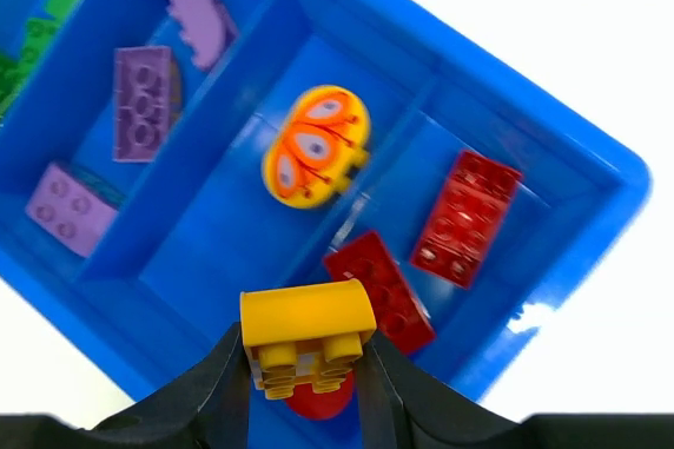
Width across the red lego near (463,224), please.
a. 126 mm
b. 16 mm
c. 32 mm
d. 64 mm
c. 32 mm

Where along the depth axis is the red lego near (463,224), counting from the camera?
a. 111 mm
b. 477 mm
c. 230 mm
d. 985 mm
c. 230 mm

How long is it, the red lego near (463,224)?
a. 121 mm
b. 62 mm
b. 62 mm

Which has more distance from the camera: the blue plastic tray or the yellow patterned lego near (306,334)?
a. the blue plastic tray
b. the yellow patterned lego
a. the blue plastic tray

how far apart the red lego near (463,224) and the blue plastic tray near (144,306)
a. 177 mm
b. 371 mm
a. 177 mm

